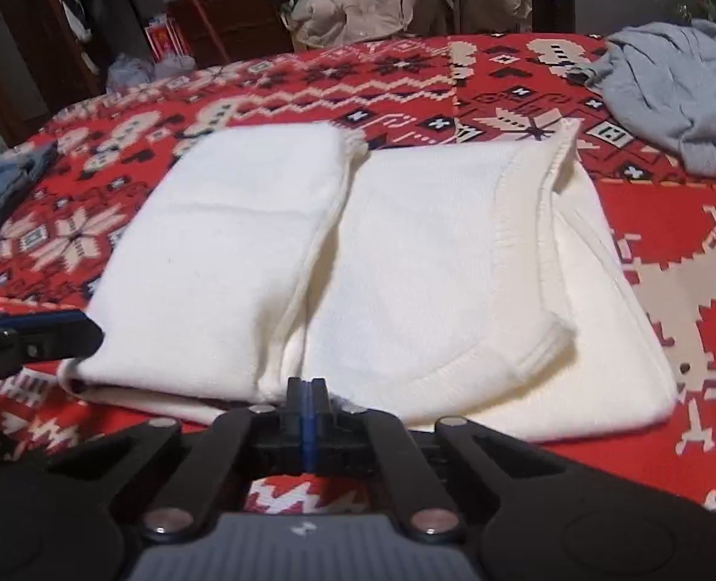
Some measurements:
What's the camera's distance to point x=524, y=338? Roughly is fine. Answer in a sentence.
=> In this image, the depth of point x=524, y=338 is roughly 7 in.
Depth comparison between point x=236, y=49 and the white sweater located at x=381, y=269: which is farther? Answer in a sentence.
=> As for point x=236, y=49 and the white sweater located at x=381, y=269, the farther away is point x=236, y=49.
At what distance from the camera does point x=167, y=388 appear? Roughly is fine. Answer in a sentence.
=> The estimated depth of point x=167, y=388 from the camera is 7 in.
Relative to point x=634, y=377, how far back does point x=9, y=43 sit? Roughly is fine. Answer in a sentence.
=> Along the optical axis, point x=9, y=43 lies beyond point x=634, y=377 by 72 in.
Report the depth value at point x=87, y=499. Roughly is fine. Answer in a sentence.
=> Point x=87, y=499 sits 2 in from the camera.
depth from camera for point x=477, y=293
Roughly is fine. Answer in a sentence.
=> Relative to the camera, point x=477, y=293 sits at a depth of 8 in.
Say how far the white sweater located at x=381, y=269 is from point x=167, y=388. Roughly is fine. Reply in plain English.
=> Straight-line distance, the white sweater located at x=381, y=269 to point x=167, y=388: 5 in.
